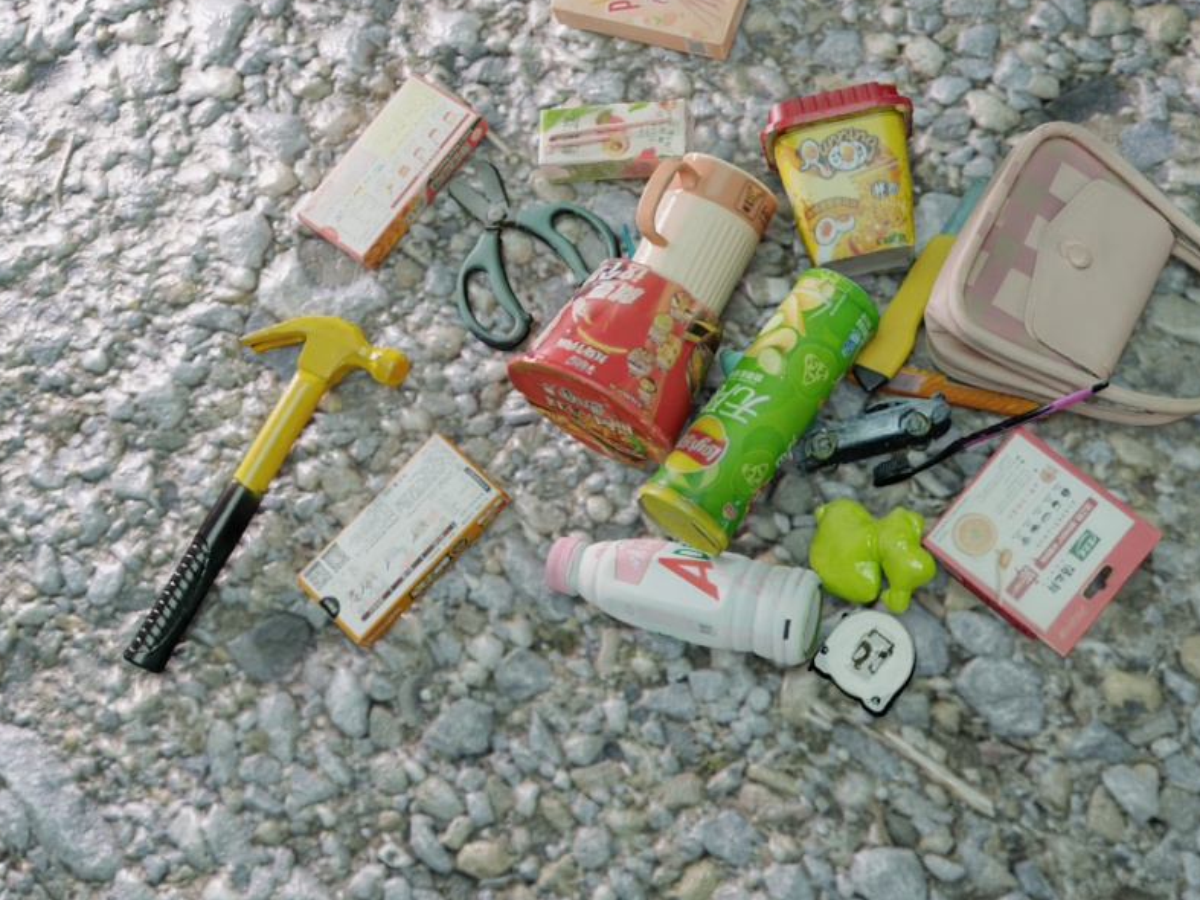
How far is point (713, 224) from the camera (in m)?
1.018
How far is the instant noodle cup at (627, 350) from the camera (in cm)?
102.6
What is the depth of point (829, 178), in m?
1.003
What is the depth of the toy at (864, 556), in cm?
98.8
